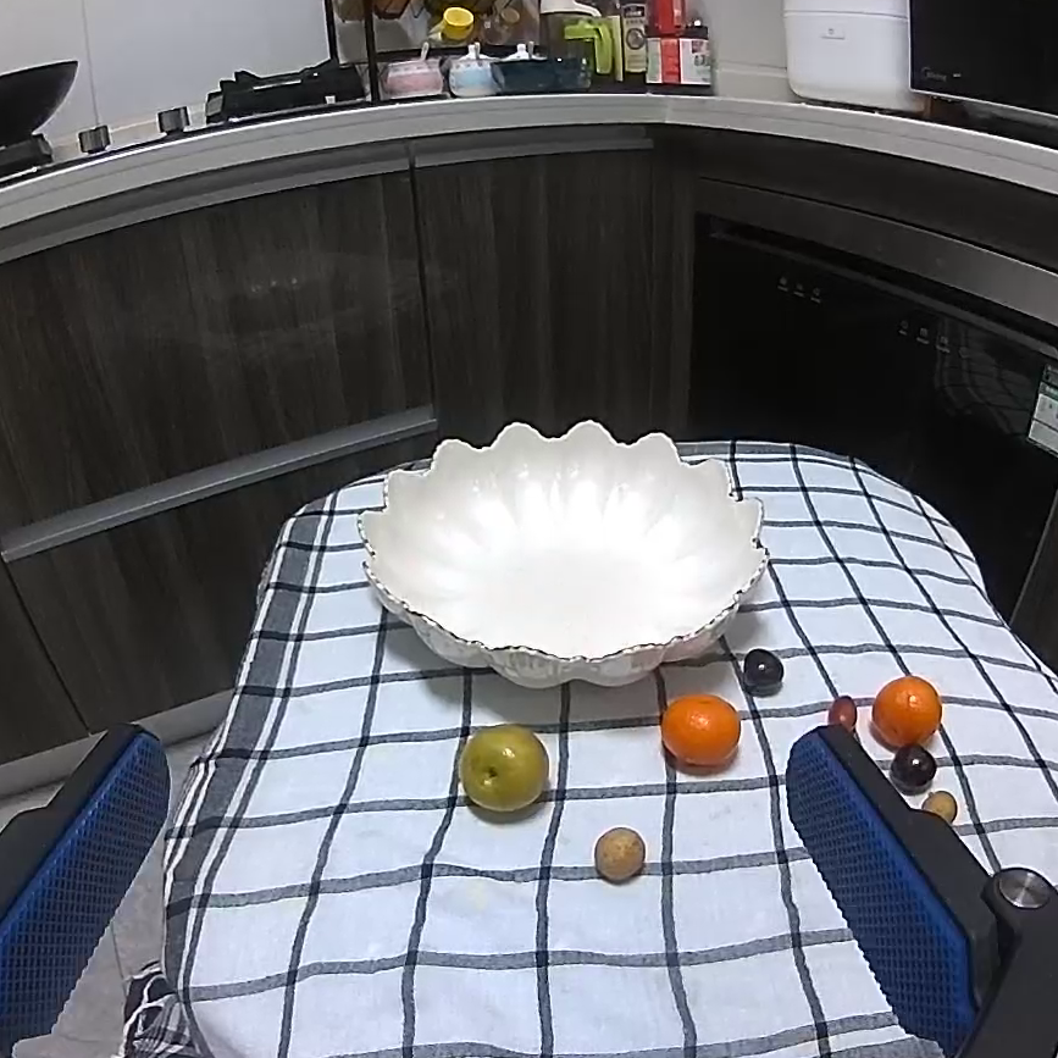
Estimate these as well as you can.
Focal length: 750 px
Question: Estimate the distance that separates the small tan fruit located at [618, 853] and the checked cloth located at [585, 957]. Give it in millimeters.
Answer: ~56 millimeters

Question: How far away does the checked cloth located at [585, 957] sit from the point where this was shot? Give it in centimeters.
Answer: ~30.6 centimeters

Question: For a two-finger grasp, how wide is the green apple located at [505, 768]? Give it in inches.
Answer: ~1.9 inches

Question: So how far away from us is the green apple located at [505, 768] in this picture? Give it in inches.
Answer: ~14.7 inches

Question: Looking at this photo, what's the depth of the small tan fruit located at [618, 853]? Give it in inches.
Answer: ~13.4 inches

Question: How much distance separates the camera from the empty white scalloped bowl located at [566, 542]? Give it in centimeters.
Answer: ~60.2 centimeters

